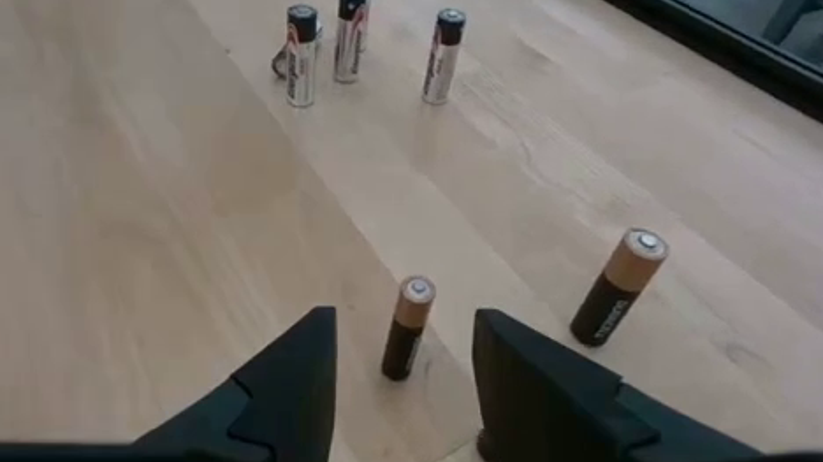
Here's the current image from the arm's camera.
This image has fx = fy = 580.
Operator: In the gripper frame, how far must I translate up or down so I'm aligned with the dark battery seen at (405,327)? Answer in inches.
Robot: down: 1.1
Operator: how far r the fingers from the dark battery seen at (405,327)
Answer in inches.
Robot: 2.2
